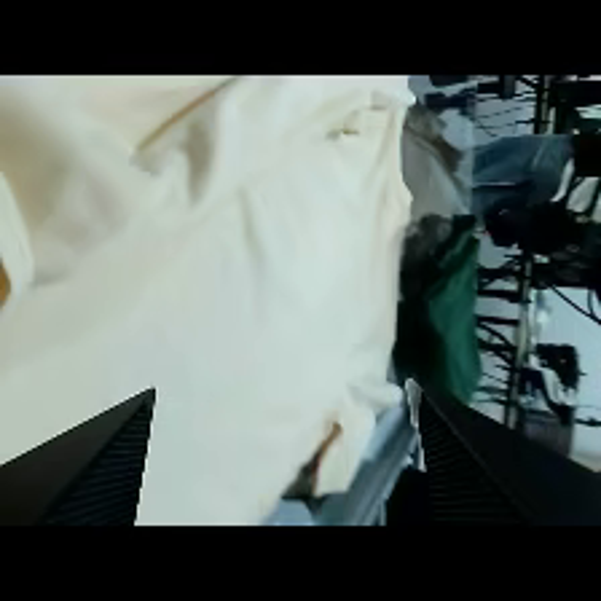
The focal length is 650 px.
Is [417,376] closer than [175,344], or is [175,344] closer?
[175,344]

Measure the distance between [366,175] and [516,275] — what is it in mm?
2144

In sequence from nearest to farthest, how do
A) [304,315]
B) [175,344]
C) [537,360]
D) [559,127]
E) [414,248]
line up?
[175,344]
[304,315]
[414,248]
[559,127]
[537,360]

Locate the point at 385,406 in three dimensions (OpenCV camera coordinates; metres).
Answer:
(0.138, 0.126, 0.848)

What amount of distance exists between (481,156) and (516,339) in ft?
2.997

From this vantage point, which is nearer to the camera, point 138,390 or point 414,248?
point 138,390

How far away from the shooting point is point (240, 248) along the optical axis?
0.432 metres

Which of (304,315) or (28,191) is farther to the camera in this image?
(304,315)

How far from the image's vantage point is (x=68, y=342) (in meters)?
0.298

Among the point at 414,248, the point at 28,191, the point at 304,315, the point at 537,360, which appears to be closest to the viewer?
the point at 28,191

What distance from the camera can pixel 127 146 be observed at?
0.323 metres

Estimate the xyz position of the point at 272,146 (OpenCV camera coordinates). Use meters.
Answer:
(-0.005, -0.117, 0.457)

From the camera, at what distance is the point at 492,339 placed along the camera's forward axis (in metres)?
2.814

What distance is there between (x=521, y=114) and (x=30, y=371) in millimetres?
2172

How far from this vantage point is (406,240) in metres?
0.843

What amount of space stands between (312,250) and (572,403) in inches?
99.51

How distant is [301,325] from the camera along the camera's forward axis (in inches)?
21.41

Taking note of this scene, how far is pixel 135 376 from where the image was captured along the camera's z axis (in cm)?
34.6

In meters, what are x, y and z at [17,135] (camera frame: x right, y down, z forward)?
(-0.106, -0.071, 0.261)

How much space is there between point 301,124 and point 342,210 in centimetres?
11.7

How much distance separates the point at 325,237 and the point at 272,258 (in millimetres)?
107

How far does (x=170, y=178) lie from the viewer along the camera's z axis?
35.7 centimetres

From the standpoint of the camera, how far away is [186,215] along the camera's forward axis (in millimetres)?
372
